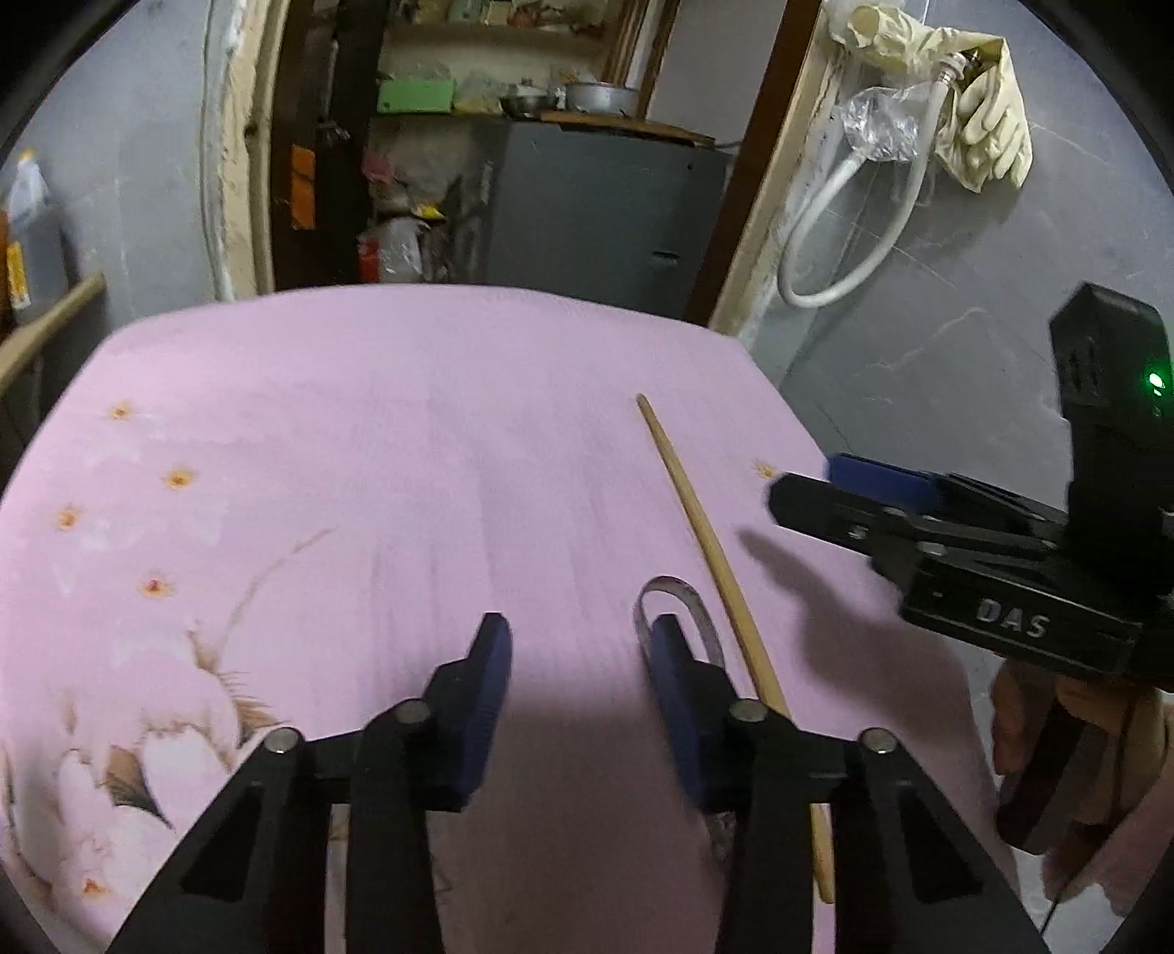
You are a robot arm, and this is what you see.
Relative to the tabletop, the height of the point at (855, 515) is 51 mm.
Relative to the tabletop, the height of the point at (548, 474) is 0 mm.
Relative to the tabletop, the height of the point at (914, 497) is 42 mm.
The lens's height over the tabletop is 123 mm.
